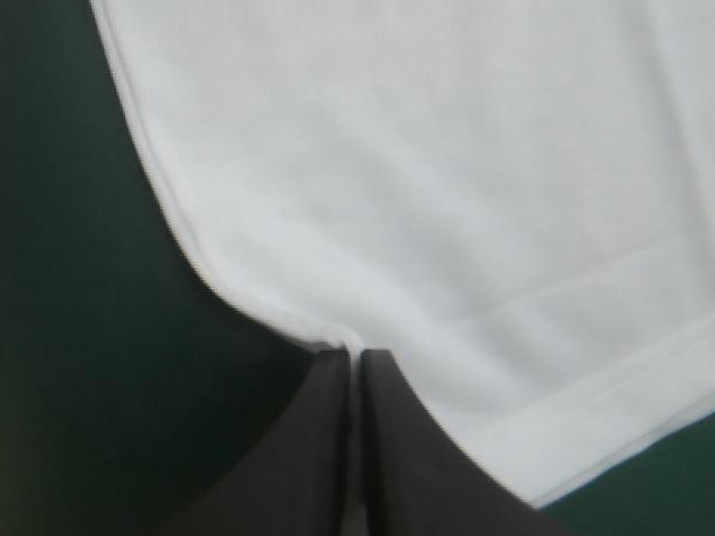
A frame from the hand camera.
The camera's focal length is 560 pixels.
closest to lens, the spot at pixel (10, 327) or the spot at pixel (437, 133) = spot at pixel (10, 327)
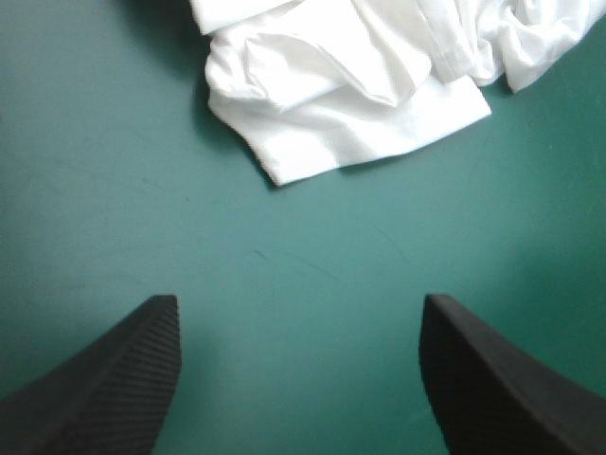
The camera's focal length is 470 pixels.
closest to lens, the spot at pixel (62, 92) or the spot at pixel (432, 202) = spot at pixel (62, 92)
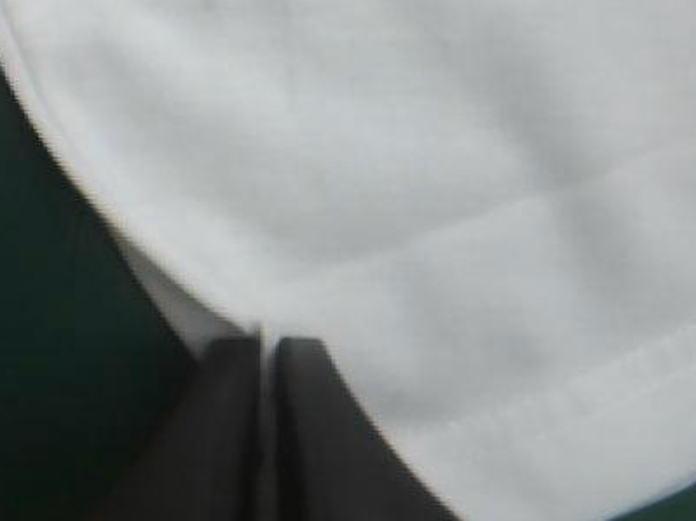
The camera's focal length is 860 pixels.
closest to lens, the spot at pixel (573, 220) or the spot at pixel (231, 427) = spot at pixel (231, 427)
